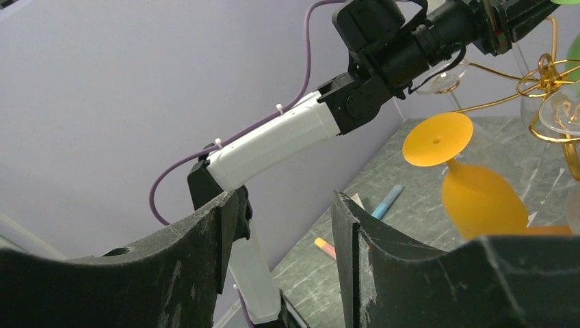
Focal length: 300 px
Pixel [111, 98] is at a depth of 67.4 cm.
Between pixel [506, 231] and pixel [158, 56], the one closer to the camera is pixel [506, 231].
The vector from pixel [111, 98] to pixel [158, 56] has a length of 14.6 cm.
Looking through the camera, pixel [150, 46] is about 69.6 cm away.
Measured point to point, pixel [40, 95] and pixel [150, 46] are 24.8 cm apart.
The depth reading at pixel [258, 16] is 79.9 cm.
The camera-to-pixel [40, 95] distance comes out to 61.8 cm.
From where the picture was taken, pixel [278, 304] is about 53.3 cm away.
